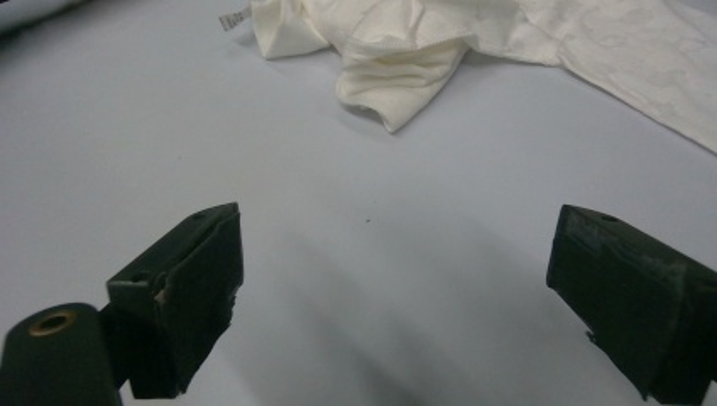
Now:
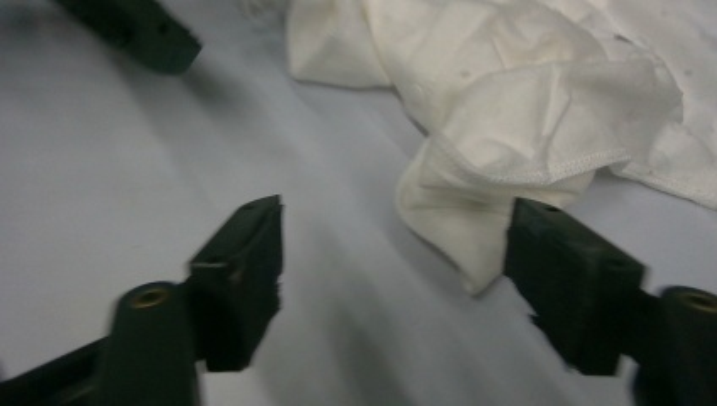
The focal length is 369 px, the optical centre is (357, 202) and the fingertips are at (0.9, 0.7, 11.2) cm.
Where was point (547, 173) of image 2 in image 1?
[414, 43]
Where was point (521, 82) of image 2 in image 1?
[393, 3]
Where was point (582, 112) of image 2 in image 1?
[435, 14]
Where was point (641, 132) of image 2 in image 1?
[493, 27]
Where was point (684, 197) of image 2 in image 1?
[535, 62]
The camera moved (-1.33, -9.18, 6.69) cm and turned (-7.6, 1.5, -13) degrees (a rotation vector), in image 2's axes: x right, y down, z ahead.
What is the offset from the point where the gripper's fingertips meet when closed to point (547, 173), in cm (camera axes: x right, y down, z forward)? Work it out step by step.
In image 1: (414, 43)
Lens distortion: small
Corrected for the turn = (414, 43) rotated by (7.6, -1.5, 13) degrees = (450, 0)
Parallax in y = 0 - 173 = -173 px
Pixels from centre = 0 - 202 = -202 px
Depth = (focal length * move down - pixels from centre * move ahead) / parallax = (369 * (-9.18) - (-202) * 6.69) / (-173) = (-3387.42 - (-1351.38)) / (-173) = -2036.04 / (-173) = 11.8 cm
Right of the camera = (x - centre x) * depth / focal length = (547 - 357) * 11.8 / 369 = 6.1 cm
Down from the camera = (y - centre y) * depth / focal length = (173 - 202) * 11.8 / 369 = -0.9 cm
Offset = (right, down, depth) - fingertips = (6.1, -0.9, 11.8) - (0.9, 0.7, 11.2) = (5.2, -1.6, 0.6) cm
Between the fingers? no
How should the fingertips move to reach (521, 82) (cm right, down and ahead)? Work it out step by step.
In image 1: (393, 3)
Lens distortion: small
Corrected for the turn = (393, 3) rotated by (7.6, -1.5, 13) degrees = (439, -50)
Parallax in y = -50 - 82 = -132 px
Pixels from centre = -50 - 202 = -252 px
Depth = (focal length * move down - pixels from centre * move ahead) / parallax = (369 * (-9.18) - (-252) * 6.69) / (-132) = (-3387.42 - (-1685.88)) / (-132) = -1701.54 / (-132) = 12.9 cm
Right of the camera = (x - centre x) * depth / focal length = (521 - 357) * 12.9 / 369 = 5.7 cm
Down from the camera = (y - centre y) * depth / focal length = (82 - 202) * 12.9 / 369 = -4.2 cm
Offset = (right, down, depth) - fingertips = (5.7, -4.2, 12.9) - (0.9, 0.7, 11.2) = (4.8, -4.9, 1.7) cm
Between the fingers? no
